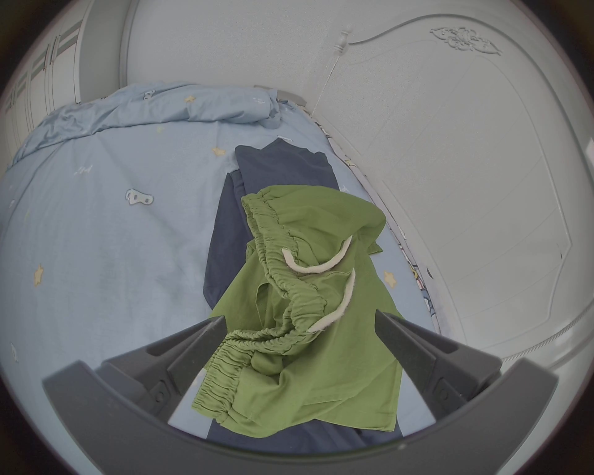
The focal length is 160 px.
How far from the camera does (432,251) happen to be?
300 millimetres

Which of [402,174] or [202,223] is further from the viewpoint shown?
[402,174]

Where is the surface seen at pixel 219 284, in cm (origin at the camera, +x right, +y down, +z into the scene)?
(-8.9, 5.4, 17.2)

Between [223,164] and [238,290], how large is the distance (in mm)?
254

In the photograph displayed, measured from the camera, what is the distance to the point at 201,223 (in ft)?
0.684

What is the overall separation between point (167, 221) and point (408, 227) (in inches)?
19.66

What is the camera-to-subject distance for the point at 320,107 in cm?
71.3

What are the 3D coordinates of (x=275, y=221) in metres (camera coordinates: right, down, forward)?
(-0.021, -0.016, 0.159)

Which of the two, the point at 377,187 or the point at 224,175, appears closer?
the point at 224,175

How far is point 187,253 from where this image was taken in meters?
0.179

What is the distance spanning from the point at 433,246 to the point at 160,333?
0.496 metres

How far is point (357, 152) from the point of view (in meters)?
0.514

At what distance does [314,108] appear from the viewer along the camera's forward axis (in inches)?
30.29

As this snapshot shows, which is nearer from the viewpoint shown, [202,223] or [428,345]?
[428,345]

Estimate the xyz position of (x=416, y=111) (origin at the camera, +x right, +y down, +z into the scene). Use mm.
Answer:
(317, -330, 286)

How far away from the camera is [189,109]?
0.334 meters

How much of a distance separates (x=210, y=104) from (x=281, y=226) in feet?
1.659

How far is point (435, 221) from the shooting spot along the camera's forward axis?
292 millimetres

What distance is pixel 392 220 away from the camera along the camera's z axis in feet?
1.264

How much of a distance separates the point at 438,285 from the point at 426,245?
0.097 metres

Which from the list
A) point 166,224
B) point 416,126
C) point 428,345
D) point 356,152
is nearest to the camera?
point 428,345

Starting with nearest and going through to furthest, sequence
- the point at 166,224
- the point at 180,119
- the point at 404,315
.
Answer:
the point at 166,224
the point at 404,315
the point at 180,119

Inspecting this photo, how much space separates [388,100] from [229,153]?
495 mm
